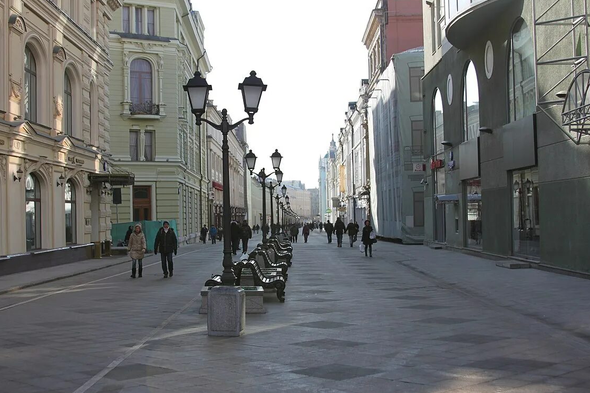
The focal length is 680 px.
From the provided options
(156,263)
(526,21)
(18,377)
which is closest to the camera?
(18,377)

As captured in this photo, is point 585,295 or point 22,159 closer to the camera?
point 585,295

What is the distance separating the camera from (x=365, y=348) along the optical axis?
8.41 m

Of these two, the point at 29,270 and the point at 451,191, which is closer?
the point at 29,270

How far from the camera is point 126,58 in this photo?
1799 inches

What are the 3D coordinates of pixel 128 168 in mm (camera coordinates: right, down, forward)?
(-11239, -1886, 46124)

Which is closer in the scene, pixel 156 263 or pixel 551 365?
pixel 551 365

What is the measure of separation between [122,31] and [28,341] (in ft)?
132

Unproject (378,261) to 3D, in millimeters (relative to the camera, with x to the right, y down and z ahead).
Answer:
(3241, 2507, 26540)

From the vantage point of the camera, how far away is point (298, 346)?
857 cm

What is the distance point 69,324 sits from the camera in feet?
35.1

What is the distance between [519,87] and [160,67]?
31.0 metres

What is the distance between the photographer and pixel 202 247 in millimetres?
43882

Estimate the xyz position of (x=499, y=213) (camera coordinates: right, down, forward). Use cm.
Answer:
(689, 58, 2310)

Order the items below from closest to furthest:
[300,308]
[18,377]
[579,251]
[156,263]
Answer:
[18,377] → [300,308] → [579,251] → [156,263]

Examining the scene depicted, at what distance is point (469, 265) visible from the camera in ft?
72.6

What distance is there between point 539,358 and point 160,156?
41.2 m

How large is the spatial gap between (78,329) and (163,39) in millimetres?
39383

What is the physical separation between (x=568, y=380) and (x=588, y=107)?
913 cm

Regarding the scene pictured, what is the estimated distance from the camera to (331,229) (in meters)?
45.9

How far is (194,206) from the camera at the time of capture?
58336mm

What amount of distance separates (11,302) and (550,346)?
35.0 ft

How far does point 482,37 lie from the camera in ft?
79.1
